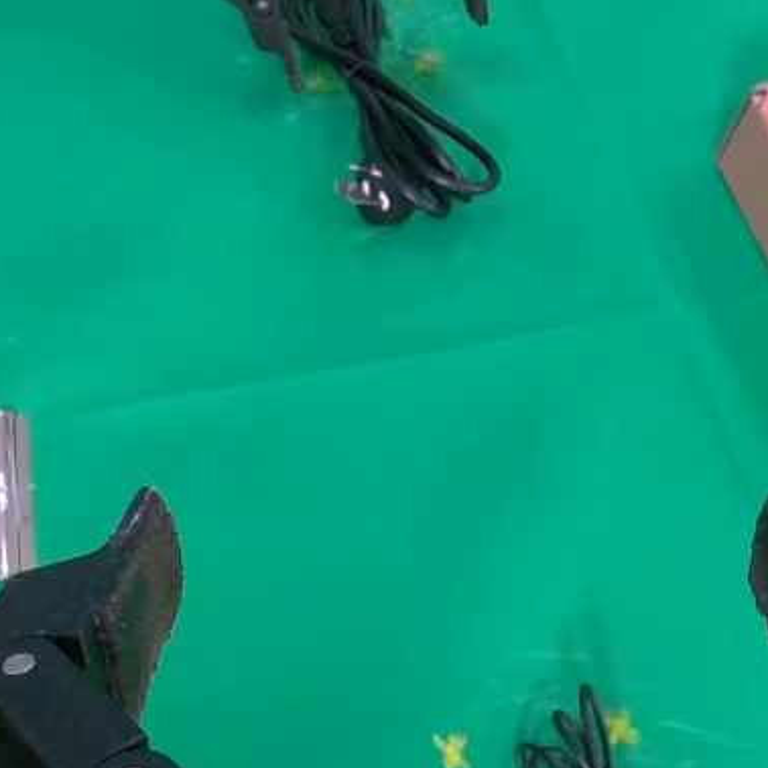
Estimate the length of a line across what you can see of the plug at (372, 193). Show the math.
True span ≈ 3.3 cm
Edge pixels: (353, 172), (400, 223)
Apparent span = sqrt((400 - 353)^2 + (223 - 172)^2) = 69 px
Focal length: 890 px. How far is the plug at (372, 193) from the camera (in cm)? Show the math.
Depth = focal length * true span / apparent span = 890 * 3.3 / 69 = 42.6 cm
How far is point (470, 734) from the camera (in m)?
0.346
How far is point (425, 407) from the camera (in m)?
0.402
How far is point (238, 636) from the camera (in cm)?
35.3
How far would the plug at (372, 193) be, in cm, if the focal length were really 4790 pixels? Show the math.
Depth = focal length * true span / apparent span = 4790 * 3.3 / 69 = 229.1 cm
